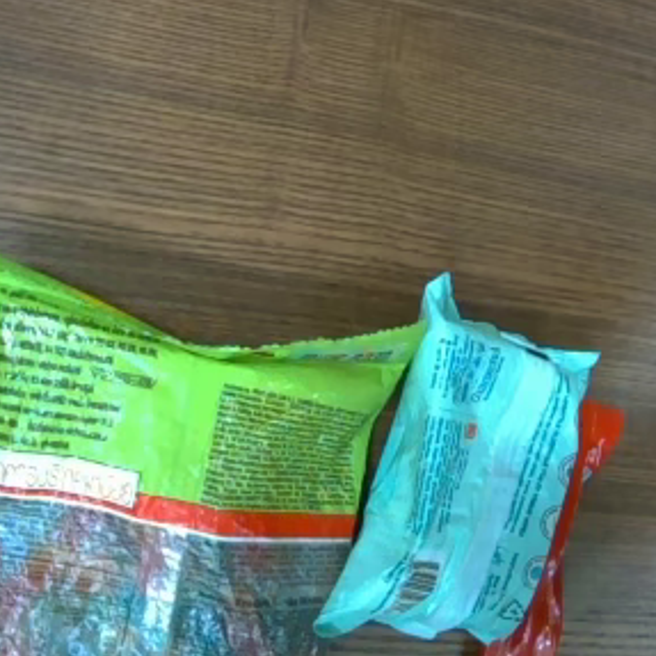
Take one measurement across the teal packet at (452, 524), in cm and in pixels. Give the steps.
Actual span ≈ 11.0 cm
Opposite edges: (416, 635), (515, 335)
Span in the image = √((515 − 416)² + (635 − 335)²) = 316 px
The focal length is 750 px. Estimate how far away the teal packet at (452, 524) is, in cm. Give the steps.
Distance = focal length × actual span / span in the image = 750 × 11.0 / 316 = 26.1 cm
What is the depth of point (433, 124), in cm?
28.0
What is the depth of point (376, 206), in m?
0.275
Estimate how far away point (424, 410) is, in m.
0.245
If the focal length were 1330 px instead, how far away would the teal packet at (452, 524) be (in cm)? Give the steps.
Distance = focal length × actual span / span in the image = 1330 × 11.0 / 316 = 46.3 cm
